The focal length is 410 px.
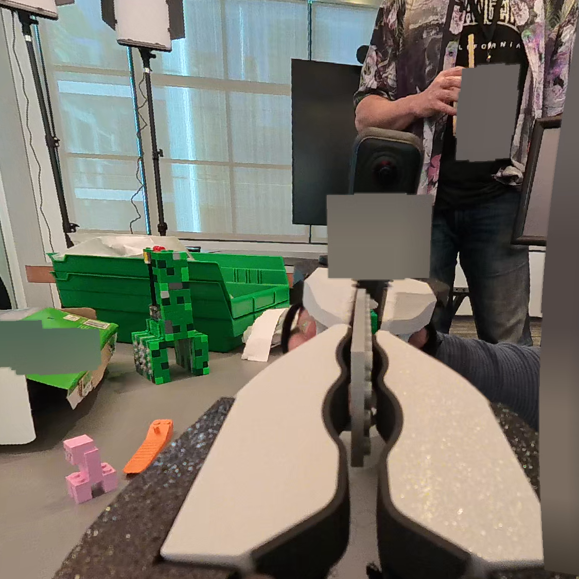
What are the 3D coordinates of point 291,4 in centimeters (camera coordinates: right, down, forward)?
(10.4, -237.8, 416.2)

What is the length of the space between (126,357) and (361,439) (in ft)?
1.81

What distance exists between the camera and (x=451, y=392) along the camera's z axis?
0.09m

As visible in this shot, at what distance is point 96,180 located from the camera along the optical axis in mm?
4402

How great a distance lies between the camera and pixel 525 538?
5.5cm

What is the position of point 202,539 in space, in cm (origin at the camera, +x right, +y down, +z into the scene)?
(-1.3, 4.0, 6.3)

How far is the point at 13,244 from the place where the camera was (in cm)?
405.9

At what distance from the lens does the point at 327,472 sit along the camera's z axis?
0.07 meters

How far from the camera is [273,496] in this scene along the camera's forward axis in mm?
69

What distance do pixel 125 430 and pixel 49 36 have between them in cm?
474.8

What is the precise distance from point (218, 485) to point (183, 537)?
0.01m

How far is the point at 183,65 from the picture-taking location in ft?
14.03

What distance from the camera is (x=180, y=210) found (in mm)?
4427

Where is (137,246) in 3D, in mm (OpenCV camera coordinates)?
(-201, -47, 647)

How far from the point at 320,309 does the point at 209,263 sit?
42.9 cm

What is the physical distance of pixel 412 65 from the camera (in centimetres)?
123.5
